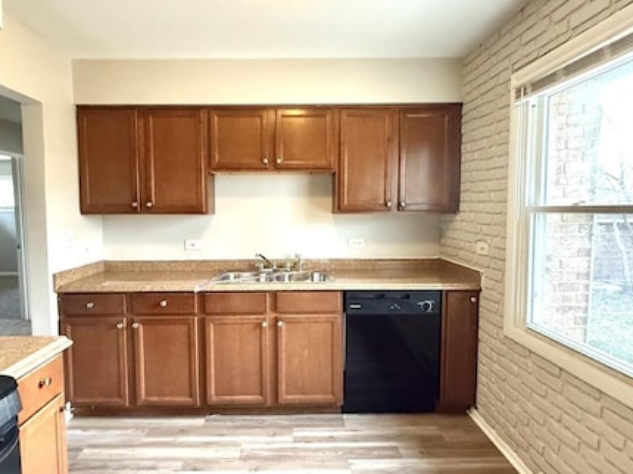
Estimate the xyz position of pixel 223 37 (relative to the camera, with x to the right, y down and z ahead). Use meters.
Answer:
(-0.63, -1.32, 2.58)

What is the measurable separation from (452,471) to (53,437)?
2.04m

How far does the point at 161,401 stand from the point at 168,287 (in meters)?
0.81

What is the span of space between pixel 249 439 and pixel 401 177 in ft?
7.05

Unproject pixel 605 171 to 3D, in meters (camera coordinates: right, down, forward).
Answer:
(1.30, -0.30, 1.89)

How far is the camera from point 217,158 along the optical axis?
2.97 m

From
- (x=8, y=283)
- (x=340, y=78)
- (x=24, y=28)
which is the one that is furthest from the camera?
(x=8, y=283)

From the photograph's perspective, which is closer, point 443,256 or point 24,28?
point 24,28

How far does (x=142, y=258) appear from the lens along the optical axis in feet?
10.7

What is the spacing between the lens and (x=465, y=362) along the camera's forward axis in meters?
2.90

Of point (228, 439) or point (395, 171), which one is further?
point (395, 171)

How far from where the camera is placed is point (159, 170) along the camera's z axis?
9.66 ft

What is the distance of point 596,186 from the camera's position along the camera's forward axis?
6.37ft

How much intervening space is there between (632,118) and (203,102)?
2.53m

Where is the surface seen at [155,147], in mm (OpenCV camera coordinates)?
(-1236, -679, 2931)

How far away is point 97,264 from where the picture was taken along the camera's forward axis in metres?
3.13

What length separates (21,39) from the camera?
7.42 feet

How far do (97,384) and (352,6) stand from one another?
2943 mm

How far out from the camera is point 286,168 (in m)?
3.03

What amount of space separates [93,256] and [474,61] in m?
3.26

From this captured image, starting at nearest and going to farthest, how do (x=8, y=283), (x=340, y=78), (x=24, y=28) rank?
(x=24, y=28), (x=340, y=78), (x=8, y=283)

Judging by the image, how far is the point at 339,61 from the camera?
3.01m

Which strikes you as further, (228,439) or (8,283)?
(8,283)
